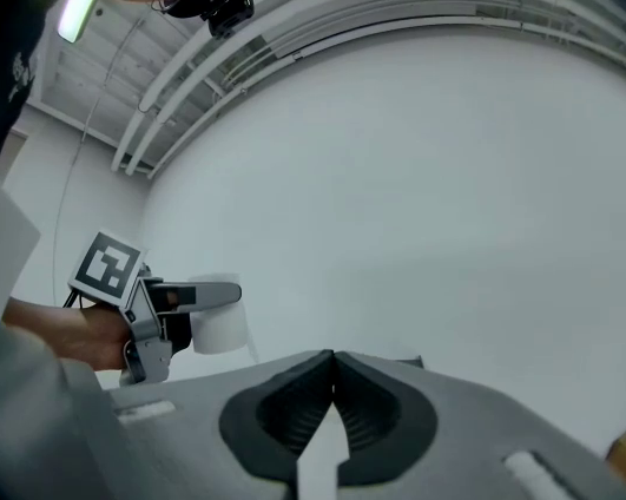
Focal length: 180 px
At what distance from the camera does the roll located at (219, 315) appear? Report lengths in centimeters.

19.8 centimeters.

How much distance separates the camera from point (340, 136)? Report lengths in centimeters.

51.4 centimeters.

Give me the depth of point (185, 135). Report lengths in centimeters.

121.3 centimeters.

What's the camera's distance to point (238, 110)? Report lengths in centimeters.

97.2 centimeters.

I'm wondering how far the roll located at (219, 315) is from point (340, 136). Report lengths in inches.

22.7 inches.

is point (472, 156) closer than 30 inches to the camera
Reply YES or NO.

YES.

